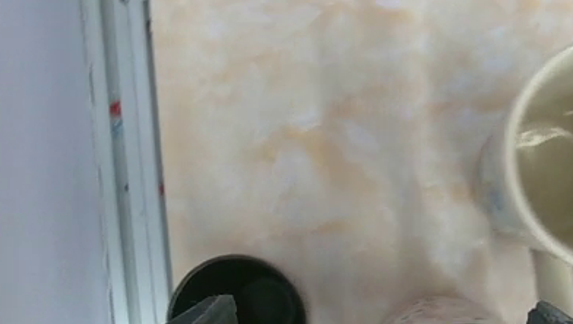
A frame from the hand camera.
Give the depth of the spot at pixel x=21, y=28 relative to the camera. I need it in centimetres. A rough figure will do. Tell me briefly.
The spot at pixel x=21, y=28 is at a depth of 36 centimetres.

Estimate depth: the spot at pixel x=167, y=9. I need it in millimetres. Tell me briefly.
The spot at pixel x=167, y=9 is at a depth of 404 millimetres.

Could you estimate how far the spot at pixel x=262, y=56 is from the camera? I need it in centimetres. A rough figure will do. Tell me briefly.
The spot at pixel x=262, y=56 sits 39 centimetres from the camera.

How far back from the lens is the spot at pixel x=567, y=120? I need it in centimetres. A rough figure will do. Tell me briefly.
Relative to the camera, the spot at pixel x=567, y=120 sits at a depth of 34 centimetres.

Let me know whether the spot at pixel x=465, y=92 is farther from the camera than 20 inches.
Nope

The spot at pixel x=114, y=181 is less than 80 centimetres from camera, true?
Yep

